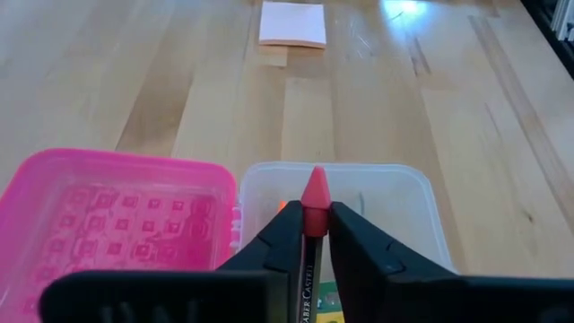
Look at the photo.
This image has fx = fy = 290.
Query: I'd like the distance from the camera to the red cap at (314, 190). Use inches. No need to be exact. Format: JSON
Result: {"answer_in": 4}
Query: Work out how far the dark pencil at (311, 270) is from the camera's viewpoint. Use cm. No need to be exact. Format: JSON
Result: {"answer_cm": 10}
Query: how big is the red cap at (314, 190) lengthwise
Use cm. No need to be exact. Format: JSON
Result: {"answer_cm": 3}
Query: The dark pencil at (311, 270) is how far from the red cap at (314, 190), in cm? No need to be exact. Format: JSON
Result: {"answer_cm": 3}
